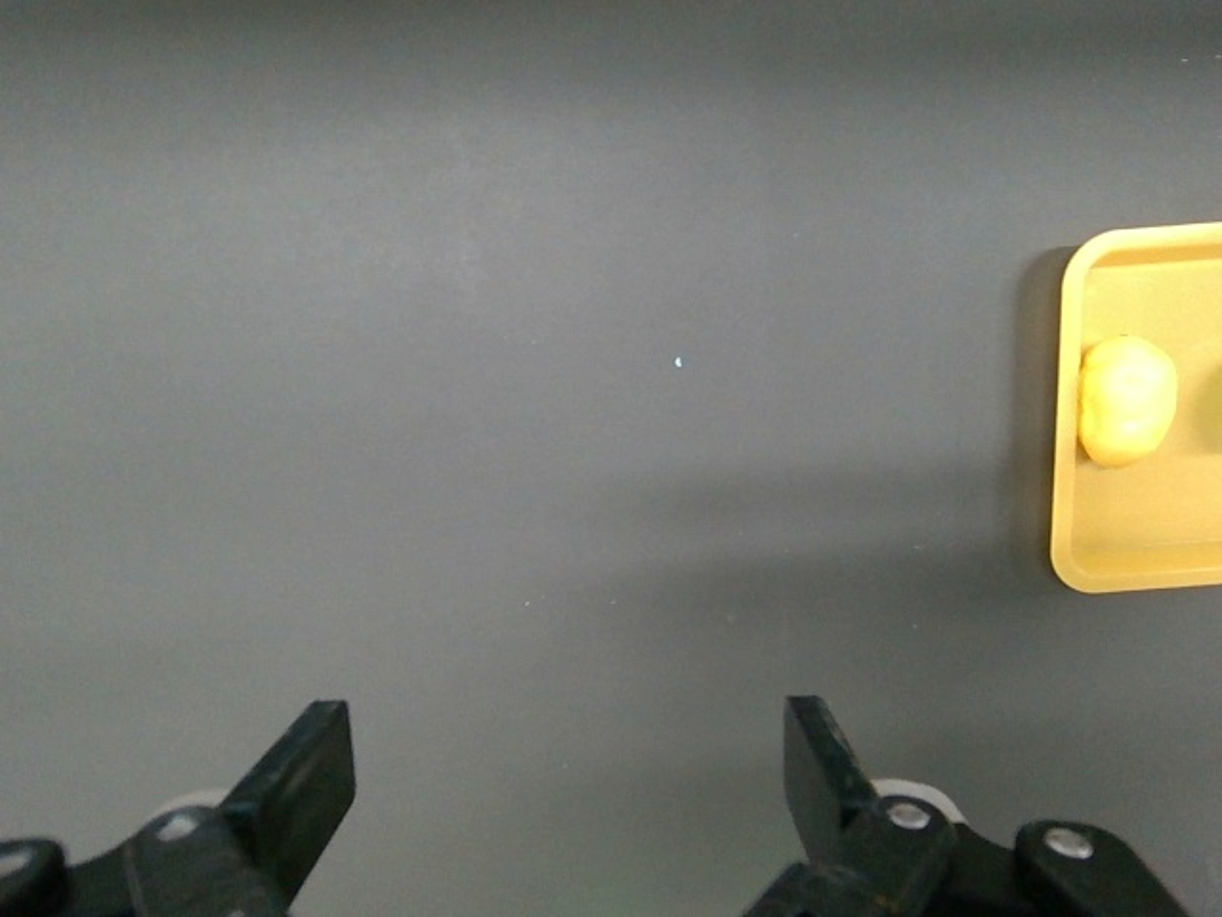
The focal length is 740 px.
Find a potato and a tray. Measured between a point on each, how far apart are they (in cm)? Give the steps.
Potato: pixel (1125, 398), depth ≈ 50.5 cm
Tray: pixel (1127, 566), depth ≈ 56.9 cm
Offset across the image ≈ 13.3 cm
Depth offset = 56.9 - 50.5 = 6.4 cm
Total distance = sqrt(offset across the image^2 + depth offset^2) = sqrt(13.3^2 + 6.4^2) = 14.8 cm
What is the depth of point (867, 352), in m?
0.546
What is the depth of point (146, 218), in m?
0.523
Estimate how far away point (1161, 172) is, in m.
0.523
